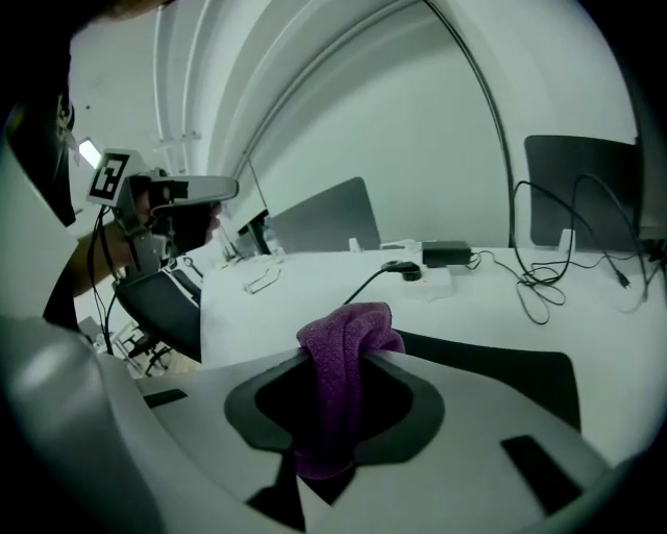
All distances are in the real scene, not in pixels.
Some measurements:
**Checking: how far is the point at <467, 335> from the point at <235, 296>? Reply in plain English.**
Measured in 3D, the distance from the point at <467, 335> to the point at <235, 296> is 737 mm.

**In this picture, how far from the camera is the point at <349, 408>? Reply in plain English.**
The range from the camera to the point at <349, 408> is 80 mm.

**Let me know the depth of the point at <409, 249>. Reply in plain English.**
From the lens, the point at <409, 249> is about 366 mm away.

**Determine the distance from the point at <231, 145> to the point at <349, 408>. Reply in plain English.**
A string stretched from the point at <231, 145> to the point at <349, 408> would measure 1766 mm.

**i need the depth for the point at <242, 138>
Reply in plain English.**
The point at <242, 138> appears at a camera distance of 1001 mm.

**Which of the point at <235, 296> or the point at <467, 335> is the shorter distance from the camera? Reply in plain English.**
Of the point at <235, 296> and the point at <467, 335>, the shallower in depth is the point at <467, 335>.

**What's the depth to the point at <231, 145>? Reply in plain English.**
From where the picture was taken, the point at <231, 145> is about 1028 mm away.

